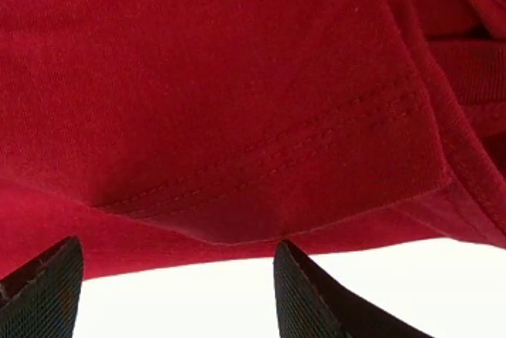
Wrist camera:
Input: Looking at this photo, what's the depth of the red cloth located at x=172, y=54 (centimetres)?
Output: 14.3
